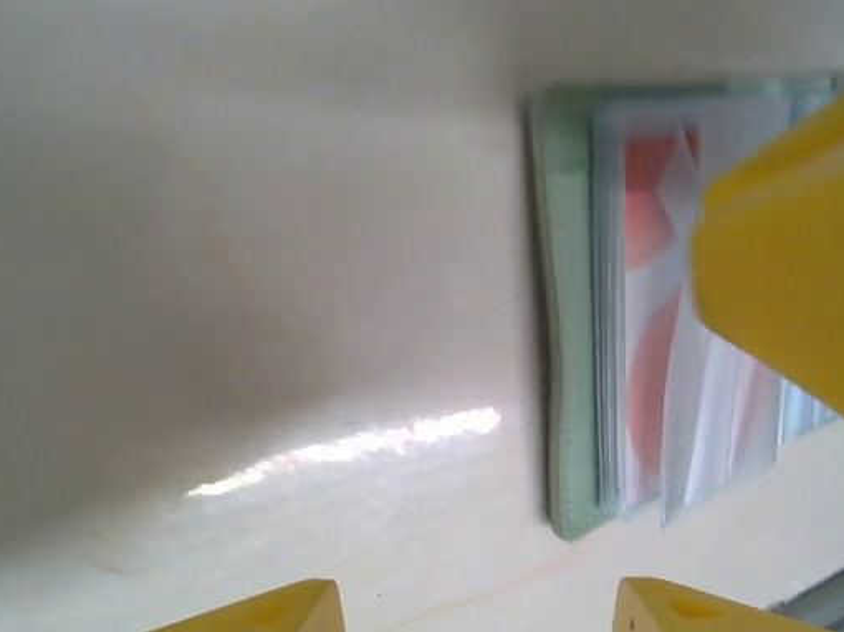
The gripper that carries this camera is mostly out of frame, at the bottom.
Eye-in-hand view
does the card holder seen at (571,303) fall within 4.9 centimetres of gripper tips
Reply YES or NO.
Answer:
NO
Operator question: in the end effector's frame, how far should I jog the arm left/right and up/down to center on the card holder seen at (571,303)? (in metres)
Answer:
It's 0.021 metres to the right and 0.022 metres up in the gripper's frame.
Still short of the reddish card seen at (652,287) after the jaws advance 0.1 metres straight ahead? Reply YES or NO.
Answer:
NO
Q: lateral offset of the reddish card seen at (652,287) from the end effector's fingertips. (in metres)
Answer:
Approximately 0.042 metres to the right.
